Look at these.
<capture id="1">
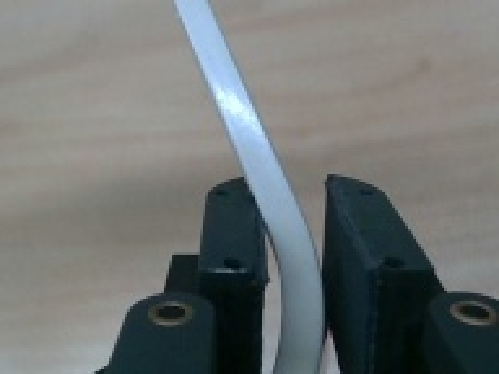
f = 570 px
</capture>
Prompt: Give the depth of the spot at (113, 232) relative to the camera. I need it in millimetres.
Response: Approximately 226 millimeters.

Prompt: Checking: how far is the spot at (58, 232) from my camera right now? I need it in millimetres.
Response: Close to 233 millimeters.

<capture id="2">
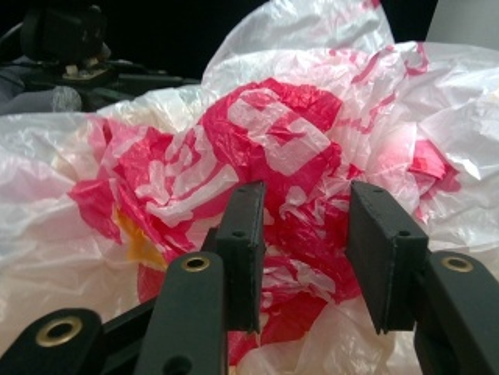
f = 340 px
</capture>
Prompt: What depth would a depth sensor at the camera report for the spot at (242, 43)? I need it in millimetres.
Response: Close to 149 millimeters.

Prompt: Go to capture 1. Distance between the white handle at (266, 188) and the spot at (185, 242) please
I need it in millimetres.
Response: roughly 122 millimeters

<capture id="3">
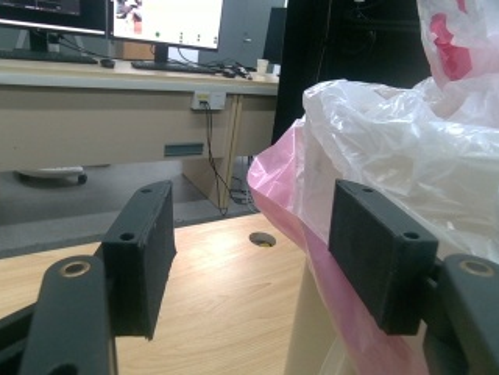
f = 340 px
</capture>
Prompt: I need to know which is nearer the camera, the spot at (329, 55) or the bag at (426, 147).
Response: It looks like the bag at (426, 147) is nearer.

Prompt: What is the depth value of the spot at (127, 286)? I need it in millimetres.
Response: Roughly 71 millimeters.

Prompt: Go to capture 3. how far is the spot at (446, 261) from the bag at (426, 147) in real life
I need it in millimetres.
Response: About 62 millimeters.

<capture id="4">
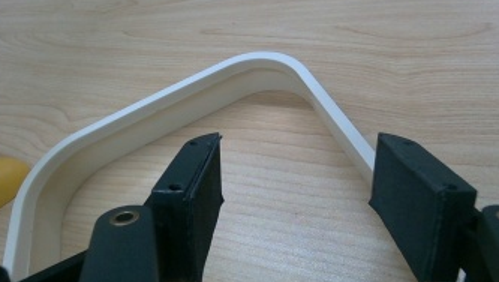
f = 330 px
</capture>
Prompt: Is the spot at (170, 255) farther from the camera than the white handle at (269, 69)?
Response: nope

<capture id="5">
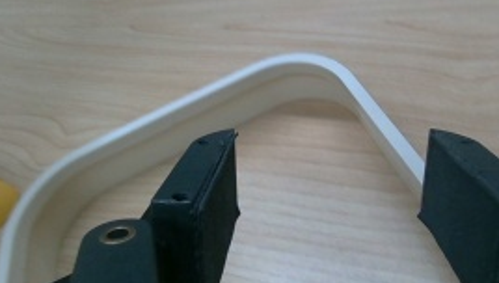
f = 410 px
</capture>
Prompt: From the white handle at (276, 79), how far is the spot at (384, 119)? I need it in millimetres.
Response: I get 65 millimeters.

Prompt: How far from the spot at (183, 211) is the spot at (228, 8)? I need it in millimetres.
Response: roughly 260 millimeters

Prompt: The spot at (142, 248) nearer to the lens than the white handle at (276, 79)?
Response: yep

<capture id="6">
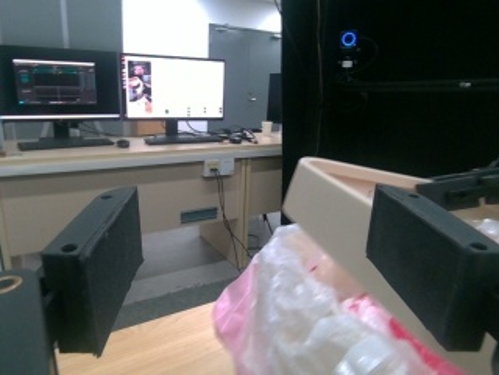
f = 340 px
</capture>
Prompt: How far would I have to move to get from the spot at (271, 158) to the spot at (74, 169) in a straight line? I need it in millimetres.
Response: Around 997 millimeters.

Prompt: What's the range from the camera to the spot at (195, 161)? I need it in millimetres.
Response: That's 1629 millimeters.

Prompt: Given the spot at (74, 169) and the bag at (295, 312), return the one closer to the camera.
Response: Should be the bag at (295, 312).

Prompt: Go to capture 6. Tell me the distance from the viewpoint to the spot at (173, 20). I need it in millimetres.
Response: It's about 4263 millimeters away.

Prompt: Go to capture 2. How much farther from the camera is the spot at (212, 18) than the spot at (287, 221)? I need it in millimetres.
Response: The spot at (212, 18) is farther by 1176 millimeters.

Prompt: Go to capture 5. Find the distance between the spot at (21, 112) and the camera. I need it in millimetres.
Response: I'd say 314 millimeters.

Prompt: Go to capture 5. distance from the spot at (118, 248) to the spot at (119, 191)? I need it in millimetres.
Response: Close to 169 millimeters.

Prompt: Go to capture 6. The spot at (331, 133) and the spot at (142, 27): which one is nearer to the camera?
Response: the spot at (331, 133)

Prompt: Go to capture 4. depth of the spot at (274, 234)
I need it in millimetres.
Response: Depth: 159 millimeters.

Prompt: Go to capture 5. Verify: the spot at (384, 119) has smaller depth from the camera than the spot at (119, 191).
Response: yep

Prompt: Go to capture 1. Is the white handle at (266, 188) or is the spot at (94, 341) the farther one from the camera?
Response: My answer is the spot at (94, 341).

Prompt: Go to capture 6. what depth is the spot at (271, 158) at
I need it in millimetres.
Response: 1859 millimeters, roughly.

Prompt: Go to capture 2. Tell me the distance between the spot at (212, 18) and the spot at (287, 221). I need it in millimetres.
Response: About 1346 millimeters.

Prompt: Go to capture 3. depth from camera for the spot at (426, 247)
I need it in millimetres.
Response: It's roughly 74 millimeters from the lens.

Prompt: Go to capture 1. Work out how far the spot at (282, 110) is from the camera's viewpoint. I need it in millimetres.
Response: Somewhere near 241 millimeters.

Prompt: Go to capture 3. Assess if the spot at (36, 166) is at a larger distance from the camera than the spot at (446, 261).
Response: yep

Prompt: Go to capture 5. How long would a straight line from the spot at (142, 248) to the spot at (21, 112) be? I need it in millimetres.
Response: 290 millimeters or so.

